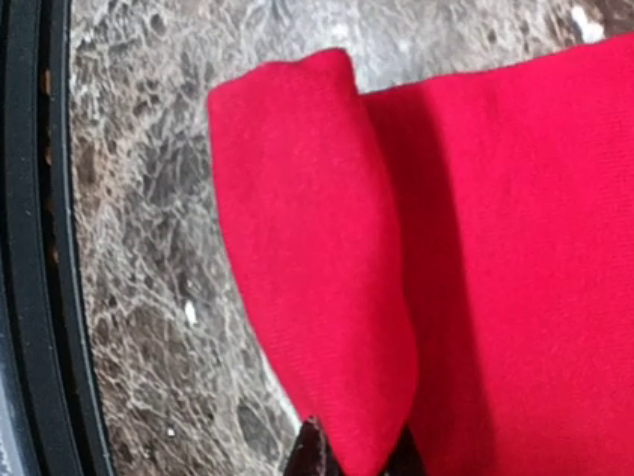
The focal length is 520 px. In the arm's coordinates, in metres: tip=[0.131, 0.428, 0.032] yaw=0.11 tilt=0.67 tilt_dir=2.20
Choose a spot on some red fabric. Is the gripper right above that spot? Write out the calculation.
Red fabric: at (566, 264)
Where the gripper would land: (394, 408)
Gap right in the image ≈ 0.032 m
Gap up in the image ≈ 0.030 m
Image right, in the arm's axes = (cos(yaw), sin(yaw)) = (cos(0.11), sin(0.11)) = (0.994, 0.110)
Image up, in the arm's axes = (-sin(yaw), cos(yaw)) = (-0.110, 0.994)
Move = gap right × image right + gap up × image up = 0.032 × (0.994, 0.110) + 0.030 × (-0.110, 0.994) = (0.029, 0.033) m
New position = tip + move = (0.131, 0.428) + (0.029, 0.033) = (0.160, 0.461) m
Length of the move = √(0.029² + 0.033²) = 0.044 m
Lined up (within 0.02 m)? 0.044 ≥ 0.02, so no
